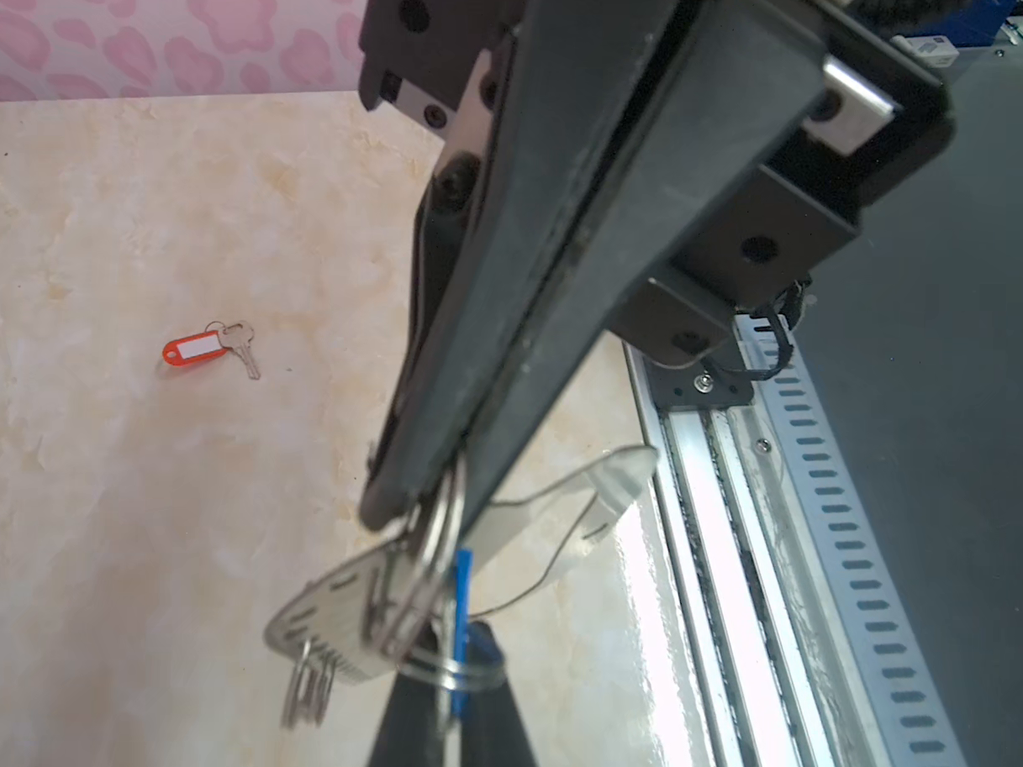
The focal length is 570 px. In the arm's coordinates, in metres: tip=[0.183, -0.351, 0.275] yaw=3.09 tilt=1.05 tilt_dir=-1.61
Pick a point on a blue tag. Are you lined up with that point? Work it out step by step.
Blue tag: pixel (461, 594)
Going straight down, the gripper lands at: (451, 710)
Offset right in the image ≈ 0.003 m
Offset up in the image ≈ 0.006 m
Image right, in the arm's axes = (cos(yaw), sin(yaw)) = (cos(3.09), sin(3.09)) = (-0.999, 0.052)
Image up, in the arm's axes = (-sin(yaw), cos(yaw)) = (-0.052, -0.999)
Move = offset right · image right + offset up · image up = 0.003 · (-0.999, 0.052) + 0.006 · (-0.052, -0.999) = (-0.003, -0.006) m
New position = tip + move = (0.183, -0.351) + (-0.003, -0.006) = (0.180, -0.357) m
Distance to move = √((-0.003)² + (-0.006)²) = 0.007 m
Lined up (within 0.02 m)? 0.007 < 0.02, so yes
